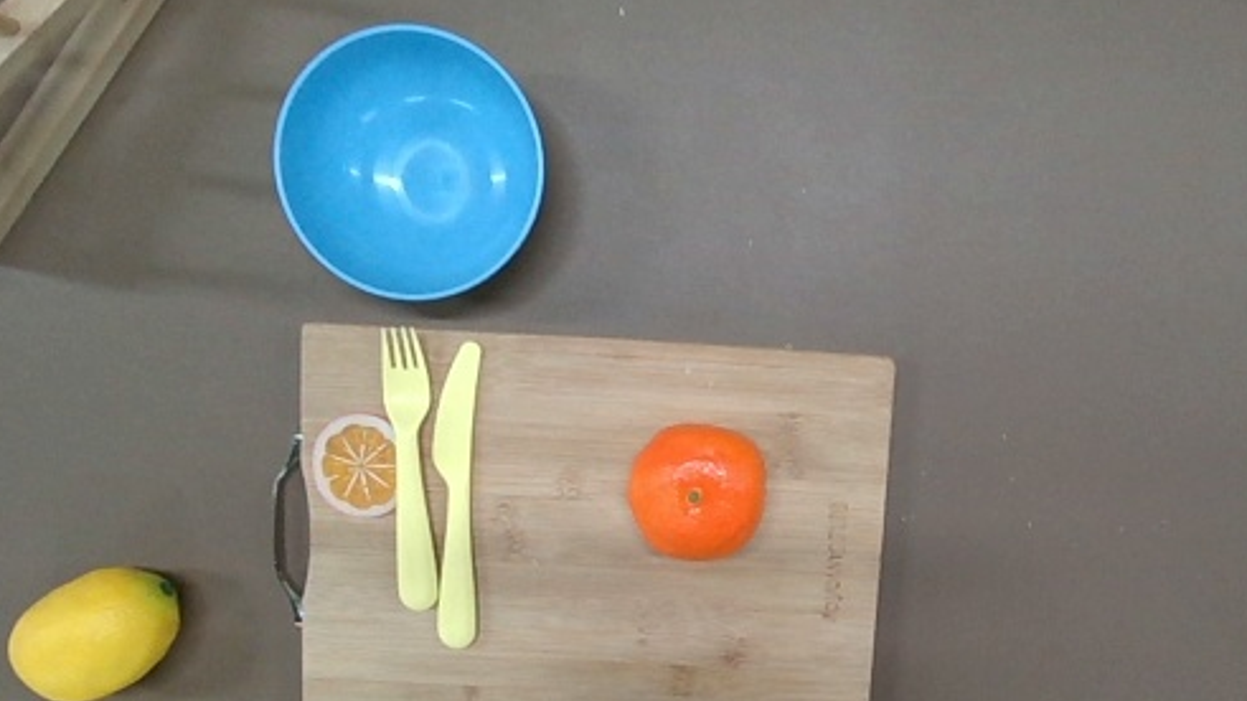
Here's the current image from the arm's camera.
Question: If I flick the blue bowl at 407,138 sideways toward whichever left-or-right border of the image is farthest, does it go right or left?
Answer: Right.

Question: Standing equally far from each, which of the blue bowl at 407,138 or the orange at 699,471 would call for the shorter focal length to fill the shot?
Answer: The blue bowl.

